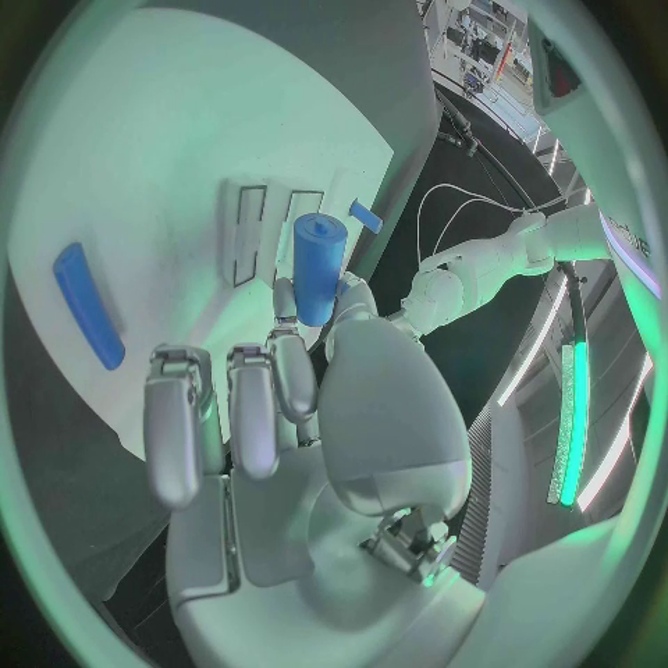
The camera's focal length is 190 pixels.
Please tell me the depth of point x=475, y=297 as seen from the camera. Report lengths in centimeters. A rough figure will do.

approx. 27 centimeters

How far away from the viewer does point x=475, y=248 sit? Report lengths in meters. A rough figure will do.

approx. 0.27 meters

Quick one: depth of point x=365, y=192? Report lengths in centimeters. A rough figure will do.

approx. 23 centimeters

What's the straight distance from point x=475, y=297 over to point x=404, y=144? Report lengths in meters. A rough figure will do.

approx. 0.25 meters

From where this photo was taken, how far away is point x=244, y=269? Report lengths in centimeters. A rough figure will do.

approx. 12 centimeters

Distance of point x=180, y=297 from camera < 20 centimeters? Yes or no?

yes

